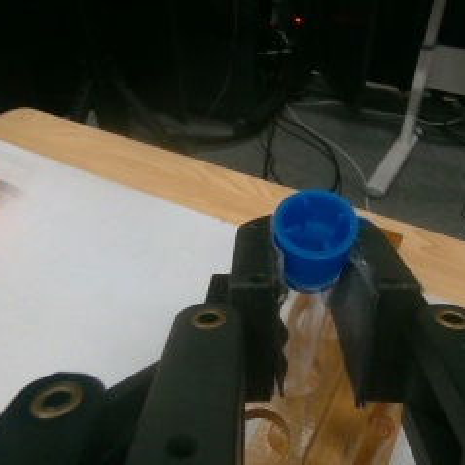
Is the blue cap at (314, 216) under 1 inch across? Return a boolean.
True
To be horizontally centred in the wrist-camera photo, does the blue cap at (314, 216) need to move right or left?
Left.
